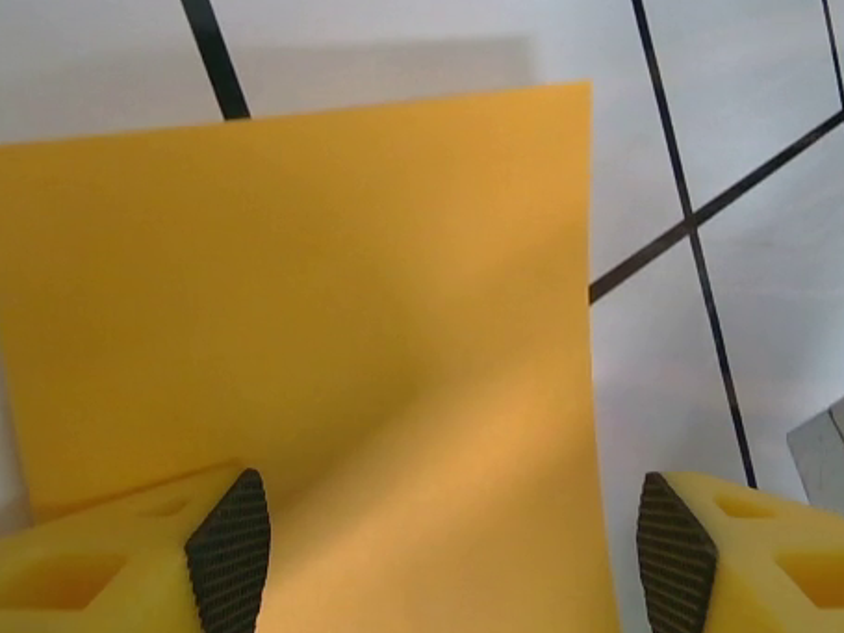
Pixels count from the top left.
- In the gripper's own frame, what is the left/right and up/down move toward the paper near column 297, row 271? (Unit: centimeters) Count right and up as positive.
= [-2.2, 2.2]
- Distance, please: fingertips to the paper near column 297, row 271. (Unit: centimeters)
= 3.8
